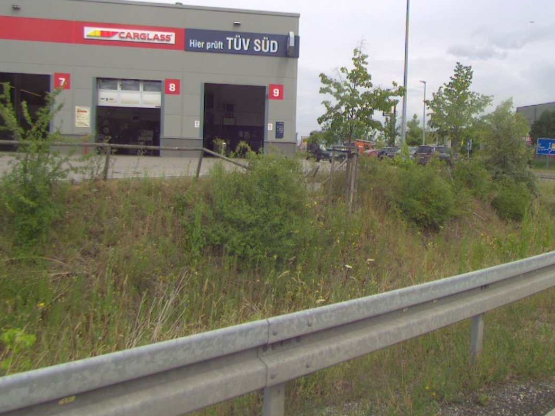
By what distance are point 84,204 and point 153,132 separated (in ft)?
81.4

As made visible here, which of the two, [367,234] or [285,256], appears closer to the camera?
[285,256]

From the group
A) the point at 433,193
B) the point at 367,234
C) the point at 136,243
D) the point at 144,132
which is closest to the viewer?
the point at 136,243

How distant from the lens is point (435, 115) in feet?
72.7

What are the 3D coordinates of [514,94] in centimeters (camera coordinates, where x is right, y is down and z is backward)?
(1444, -665, -3123)

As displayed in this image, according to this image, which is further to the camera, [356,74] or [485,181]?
[485,181]

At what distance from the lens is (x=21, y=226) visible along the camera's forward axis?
840 cm

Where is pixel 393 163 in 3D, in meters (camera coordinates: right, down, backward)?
(3.93, -1.46, -17.53)

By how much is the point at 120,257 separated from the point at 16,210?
1780mm

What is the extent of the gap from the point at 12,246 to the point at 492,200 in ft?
63.1

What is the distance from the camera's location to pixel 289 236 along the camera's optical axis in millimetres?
11507

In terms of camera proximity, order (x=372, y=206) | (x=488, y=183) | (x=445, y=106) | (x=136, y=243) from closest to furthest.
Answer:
(x=136, y=243) < (x=372, y=206) < (x=445, y=106) < (x=488, y=183)

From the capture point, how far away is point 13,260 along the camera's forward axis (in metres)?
8.34

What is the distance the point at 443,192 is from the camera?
16853mm

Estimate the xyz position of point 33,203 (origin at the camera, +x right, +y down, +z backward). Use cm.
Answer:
(-372, -8, -813)

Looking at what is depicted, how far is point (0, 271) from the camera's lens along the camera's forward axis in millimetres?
7623

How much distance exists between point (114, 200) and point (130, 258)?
1.37 metres

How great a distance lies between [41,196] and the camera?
8.54 meters

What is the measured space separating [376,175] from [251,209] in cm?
625

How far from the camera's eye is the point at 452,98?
2120cm

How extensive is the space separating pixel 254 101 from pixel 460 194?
2008 cm

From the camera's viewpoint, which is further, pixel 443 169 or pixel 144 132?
pixel 144 132

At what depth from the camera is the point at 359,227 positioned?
13717mm
